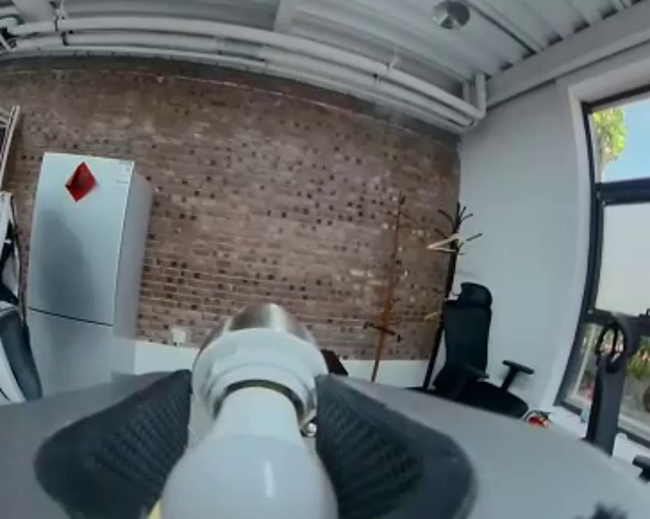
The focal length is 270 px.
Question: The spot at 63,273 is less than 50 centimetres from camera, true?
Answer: nope

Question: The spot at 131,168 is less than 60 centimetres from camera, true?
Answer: nope

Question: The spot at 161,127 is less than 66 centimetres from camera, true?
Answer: nope

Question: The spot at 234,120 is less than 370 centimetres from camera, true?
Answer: yep

